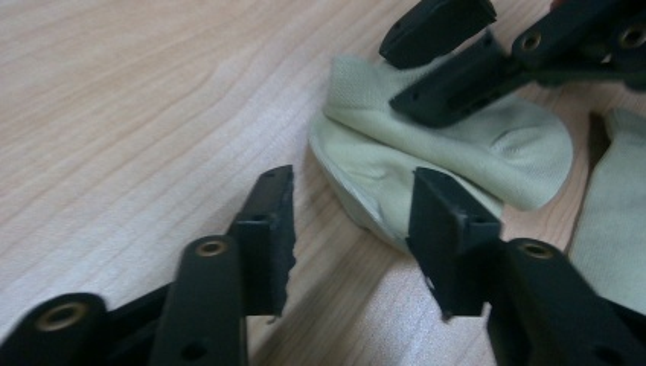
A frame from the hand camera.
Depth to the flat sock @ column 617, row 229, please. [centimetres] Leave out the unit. 13
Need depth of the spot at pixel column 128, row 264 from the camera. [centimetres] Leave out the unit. 10
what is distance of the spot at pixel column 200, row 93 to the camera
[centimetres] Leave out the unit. 13
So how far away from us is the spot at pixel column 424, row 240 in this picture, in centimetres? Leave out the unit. 8
